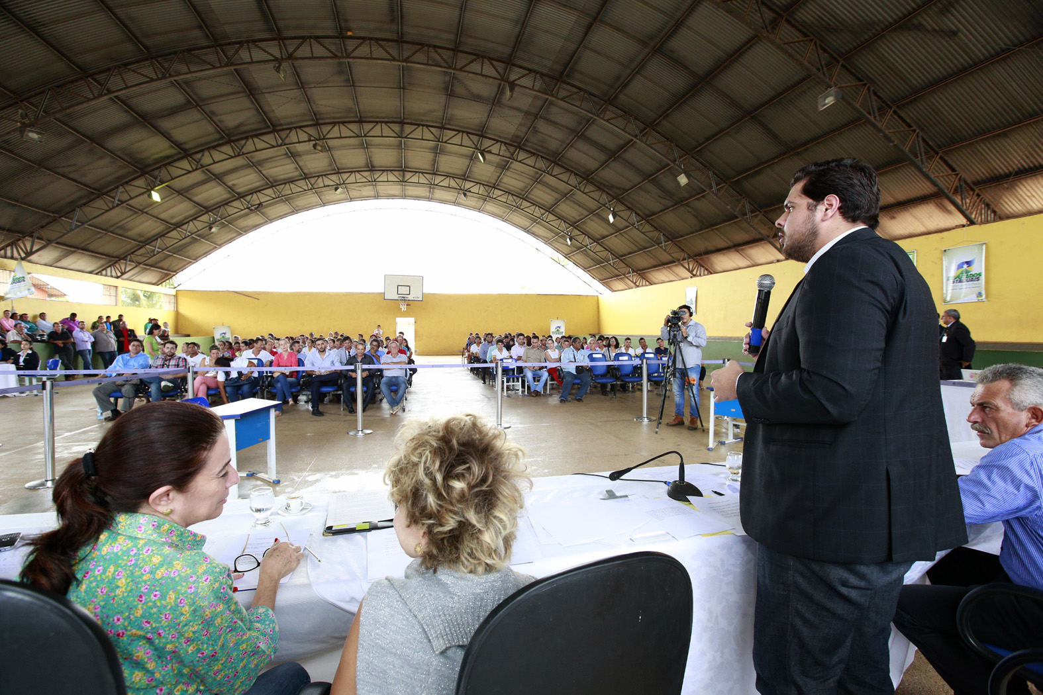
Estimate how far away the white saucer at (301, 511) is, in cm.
145.4
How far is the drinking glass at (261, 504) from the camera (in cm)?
134.9
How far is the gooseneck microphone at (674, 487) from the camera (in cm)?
155.6
